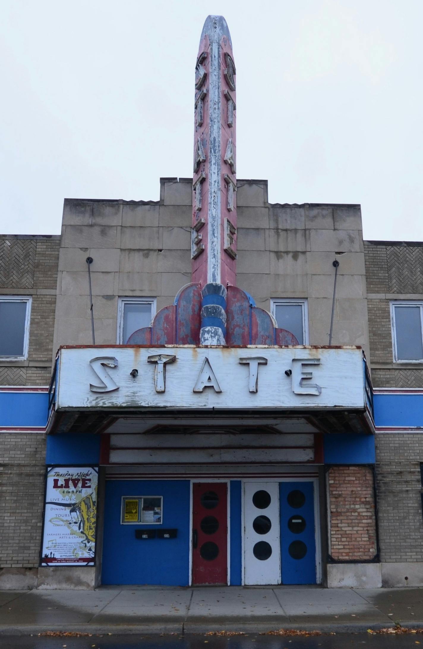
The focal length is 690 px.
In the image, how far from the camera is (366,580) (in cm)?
1350

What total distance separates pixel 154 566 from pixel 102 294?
19.1 ft

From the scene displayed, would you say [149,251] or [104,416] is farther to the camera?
[149,251]

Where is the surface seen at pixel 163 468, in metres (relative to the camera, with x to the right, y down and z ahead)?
(-1.01, 3.04, 14.55)

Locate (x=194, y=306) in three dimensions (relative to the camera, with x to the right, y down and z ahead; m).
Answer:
(-0.33, -0.34, 13.06)

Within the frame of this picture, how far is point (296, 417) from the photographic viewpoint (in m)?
12.7

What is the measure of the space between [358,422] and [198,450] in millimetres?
3413

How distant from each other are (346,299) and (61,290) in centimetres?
623

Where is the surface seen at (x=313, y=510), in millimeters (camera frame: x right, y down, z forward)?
(2163, 3940, 14594)

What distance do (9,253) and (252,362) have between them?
7.17 metres

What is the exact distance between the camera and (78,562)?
44.2 feet

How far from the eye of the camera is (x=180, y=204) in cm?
1552

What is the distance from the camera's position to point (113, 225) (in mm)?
15367

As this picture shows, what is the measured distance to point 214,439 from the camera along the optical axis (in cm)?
1423

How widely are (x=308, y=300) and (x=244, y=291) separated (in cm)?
211

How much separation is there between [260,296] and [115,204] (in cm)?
390

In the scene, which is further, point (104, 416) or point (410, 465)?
point (410, 465)

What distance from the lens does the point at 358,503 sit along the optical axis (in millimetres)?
13875

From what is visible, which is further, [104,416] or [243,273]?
[243,273]

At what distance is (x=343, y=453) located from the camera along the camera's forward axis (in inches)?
555

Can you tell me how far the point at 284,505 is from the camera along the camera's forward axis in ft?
47.9
